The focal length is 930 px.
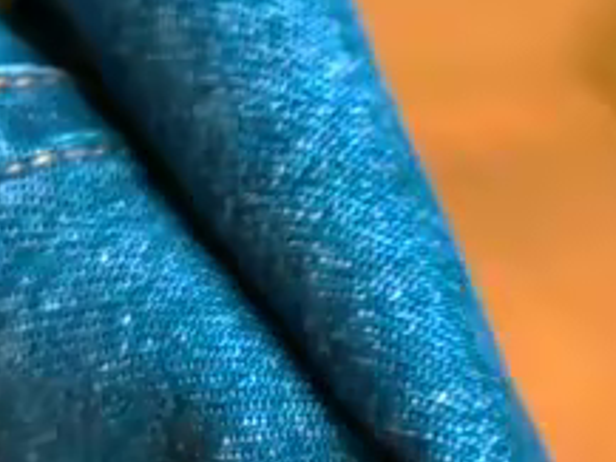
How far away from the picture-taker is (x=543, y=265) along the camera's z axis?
2.625ft

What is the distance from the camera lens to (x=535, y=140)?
931 millimetres

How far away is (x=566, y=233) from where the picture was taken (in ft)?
2.768

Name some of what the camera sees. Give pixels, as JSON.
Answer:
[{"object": "denim", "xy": [185, 318]}]

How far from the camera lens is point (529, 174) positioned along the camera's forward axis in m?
0.883

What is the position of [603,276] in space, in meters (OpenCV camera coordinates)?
(0.271, 0.040, 0.821)

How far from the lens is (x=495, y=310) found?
0.735m

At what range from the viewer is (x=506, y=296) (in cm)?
75.2

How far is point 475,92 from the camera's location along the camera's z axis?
37.20 inches

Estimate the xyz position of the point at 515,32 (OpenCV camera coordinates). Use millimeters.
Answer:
(209, -198, 930)

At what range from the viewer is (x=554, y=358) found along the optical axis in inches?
28.37
